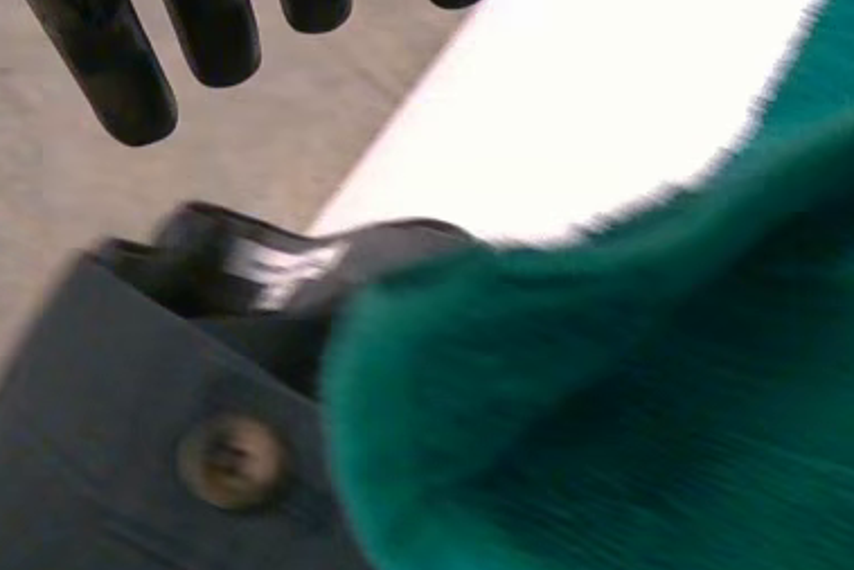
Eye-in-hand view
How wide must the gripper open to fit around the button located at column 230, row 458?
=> 2.1 cm
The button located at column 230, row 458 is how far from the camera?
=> 16.8 cm
